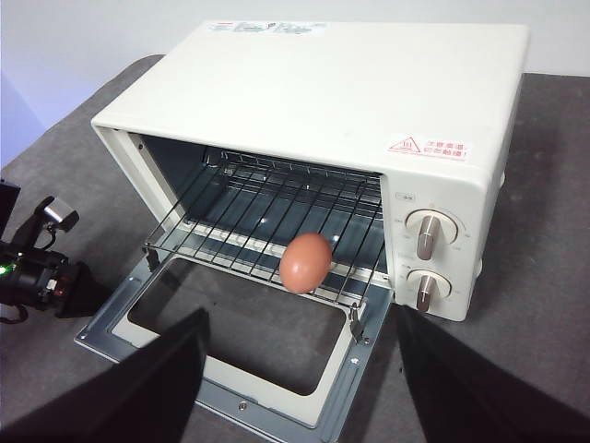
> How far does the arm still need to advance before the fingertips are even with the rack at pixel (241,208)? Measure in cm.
42
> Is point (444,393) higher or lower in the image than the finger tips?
lower
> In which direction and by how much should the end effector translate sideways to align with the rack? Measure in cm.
left by 8
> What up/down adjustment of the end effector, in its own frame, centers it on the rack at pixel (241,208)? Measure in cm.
down by 11
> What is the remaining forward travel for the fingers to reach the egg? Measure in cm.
23
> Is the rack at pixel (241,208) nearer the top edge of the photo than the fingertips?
yes
